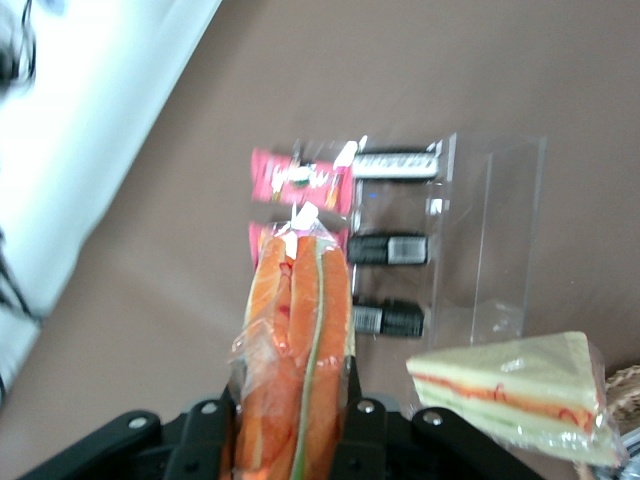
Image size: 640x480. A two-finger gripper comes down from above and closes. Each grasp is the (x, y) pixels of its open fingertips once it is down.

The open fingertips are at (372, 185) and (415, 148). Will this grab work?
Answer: No

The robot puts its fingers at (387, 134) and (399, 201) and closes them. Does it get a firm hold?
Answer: Yes

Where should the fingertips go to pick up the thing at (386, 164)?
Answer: [[392, 194], [394, 138]]

